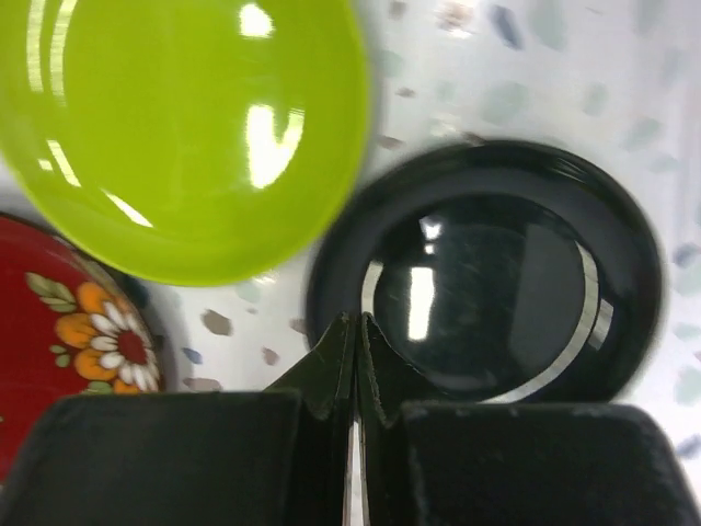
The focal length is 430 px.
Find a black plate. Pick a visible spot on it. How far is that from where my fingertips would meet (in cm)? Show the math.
Where the fingertips would meet: pixel (355, 321), depth ~ 14.9 cm
Black plate: pixel (500, 260), depth ~ 18.8 cm
Forward = object depth - fingertip depth = 18.8 - 14.9 = 3.9 cm
Right of the fingertips ~ 6.3 cm
Down from the fingertips ~ -2.2 cm
Total distance = sqrt(forward**2 + right**2 + down**2) = sqrt(3.9**2 + 6.3**2 + (-2.2)**2) = 7.7 cm
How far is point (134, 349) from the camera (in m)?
0.208
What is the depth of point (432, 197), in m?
0.172
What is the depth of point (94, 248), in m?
0.183
